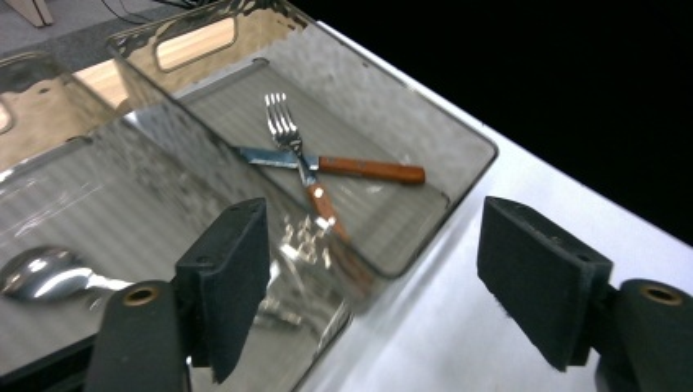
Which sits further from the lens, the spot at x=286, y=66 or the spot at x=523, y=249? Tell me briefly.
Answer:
The spot at x=286, y=66.
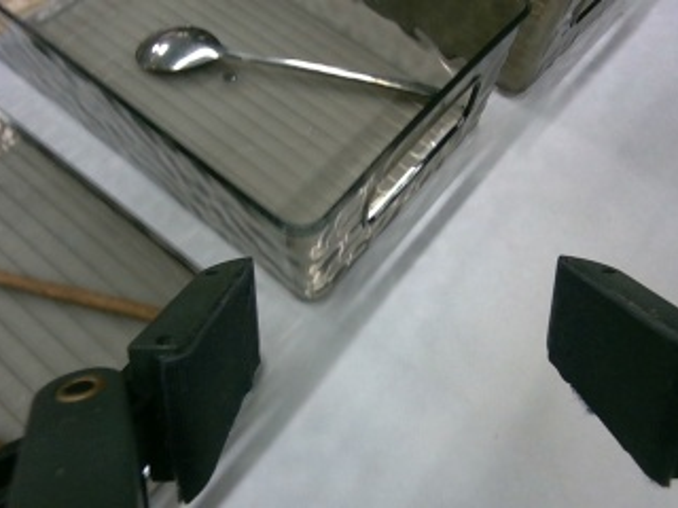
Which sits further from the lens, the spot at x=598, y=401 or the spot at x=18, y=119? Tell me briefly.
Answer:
The spot at x=18, y=119.
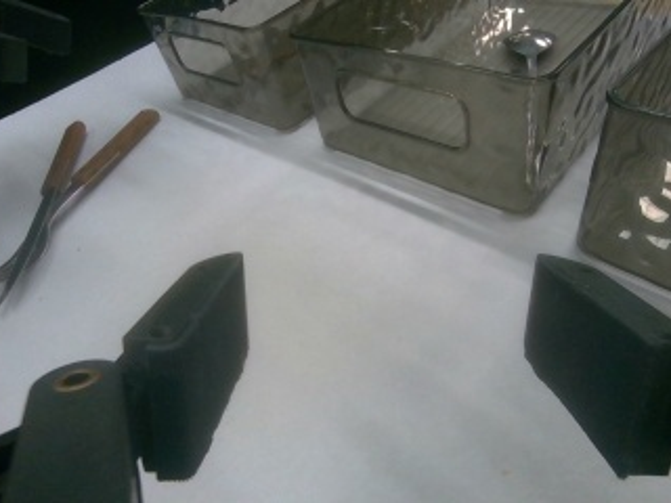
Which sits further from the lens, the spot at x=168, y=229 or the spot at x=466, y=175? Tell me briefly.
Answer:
The spot at x=168, y=229.
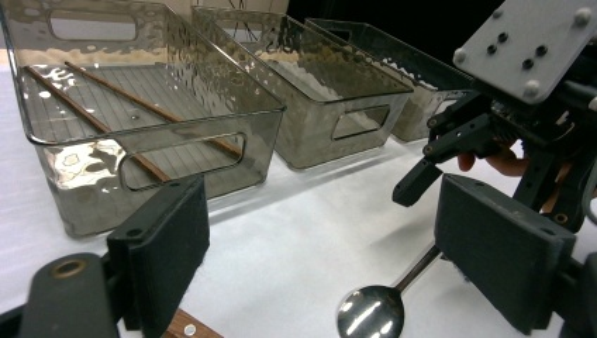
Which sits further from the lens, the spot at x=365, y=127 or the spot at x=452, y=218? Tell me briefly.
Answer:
The spot at x=365, y=127.
